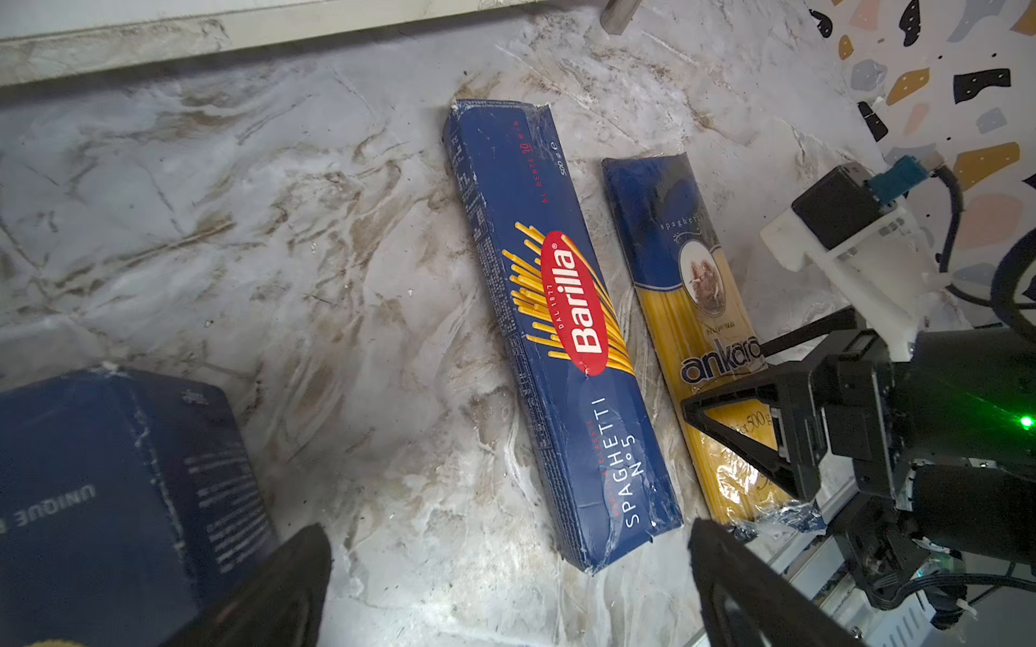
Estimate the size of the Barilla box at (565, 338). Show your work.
True size: about 26.1 cm
Edge pixels: (498, 101), (626, 553)
Size in pixels = sqrt((626 - 498)^2 + (553 - 101)^2) = 470 px
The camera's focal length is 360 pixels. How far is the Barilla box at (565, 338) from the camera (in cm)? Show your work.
Depth = focal length * true size / size in pixels = 360 * 26.1 / 470 = 20.0 cm
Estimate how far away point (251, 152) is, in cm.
21.0
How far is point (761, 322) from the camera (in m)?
0.319
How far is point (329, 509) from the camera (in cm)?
18.7
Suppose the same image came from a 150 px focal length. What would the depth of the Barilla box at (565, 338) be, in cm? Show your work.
Depth = focal length * true size / size in pixels = 150 * 26.1 / 470 = 8.3 cm
